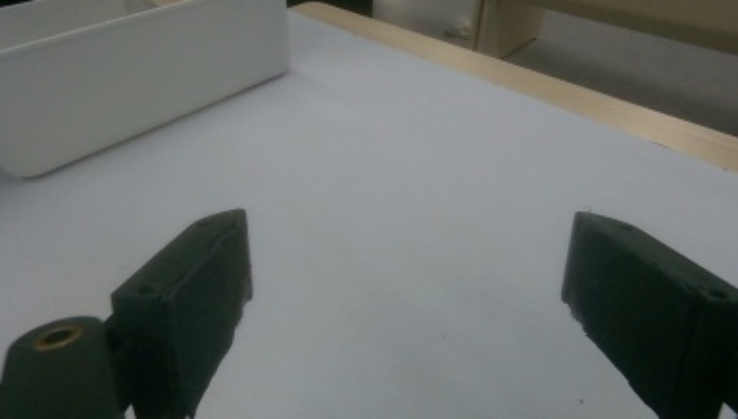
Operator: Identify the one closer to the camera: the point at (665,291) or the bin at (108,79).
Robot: point at (665,291)
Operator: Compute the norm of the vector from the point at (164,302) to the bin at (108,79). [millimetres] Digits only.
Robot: 321
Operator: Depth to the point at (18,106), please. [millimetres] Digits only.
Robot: 282
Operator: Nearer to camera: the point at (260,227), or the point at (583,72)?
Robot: point at (260,227)
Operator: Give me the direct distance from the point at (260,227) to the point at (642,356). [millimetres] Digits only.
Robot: 239
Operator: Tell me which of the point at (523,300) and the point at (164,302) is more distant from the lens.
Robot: point at (523,300)
